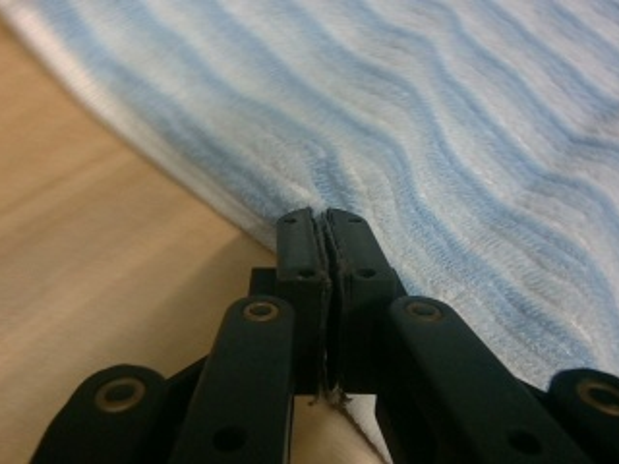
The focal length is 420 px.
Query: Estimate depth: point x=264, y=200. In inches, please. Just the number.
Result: 4.8
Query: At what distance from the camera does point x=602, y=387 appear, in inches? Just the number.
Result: 2.4
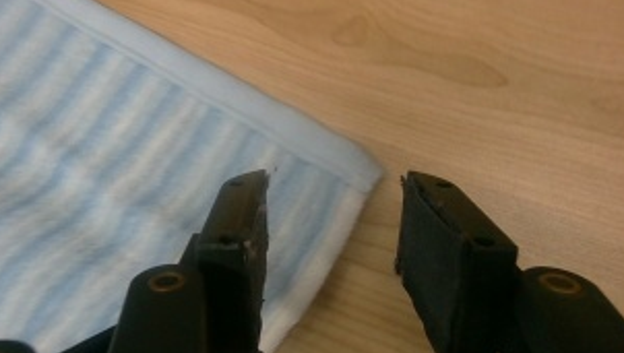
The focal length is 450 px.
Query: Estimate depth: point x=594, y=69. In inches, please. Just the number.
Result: 6.3
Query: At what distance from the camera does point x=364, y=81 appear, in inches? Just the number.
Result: 6.5
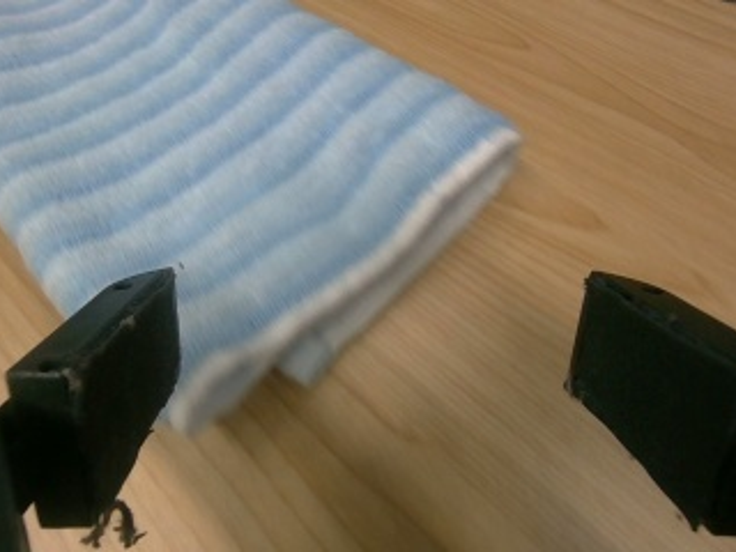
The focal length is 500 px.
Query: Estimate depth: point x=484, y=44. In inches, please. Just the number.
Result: 8.5
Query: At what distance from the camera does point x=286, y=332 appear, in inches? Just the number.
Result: 5.4
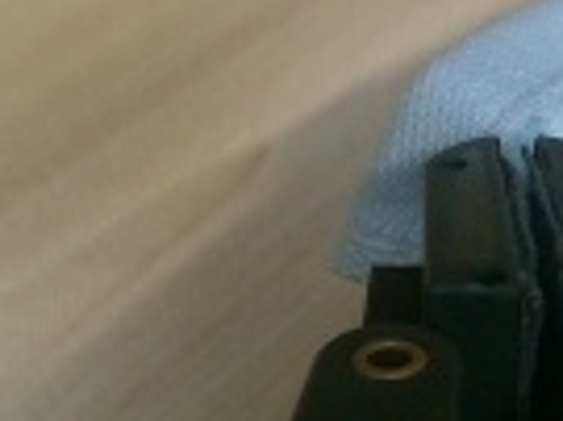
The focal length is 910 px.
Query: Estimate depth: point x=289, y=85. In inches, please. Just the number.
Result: 5.9
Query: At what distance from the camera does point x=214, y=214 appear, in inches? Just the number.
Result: 5.6
